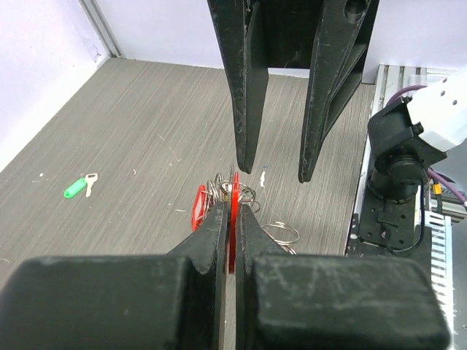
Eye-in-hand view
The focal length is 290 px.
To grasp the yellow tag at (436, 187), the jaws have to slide right.
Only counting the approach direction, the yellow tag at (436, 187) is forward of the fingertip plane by 183 mm.
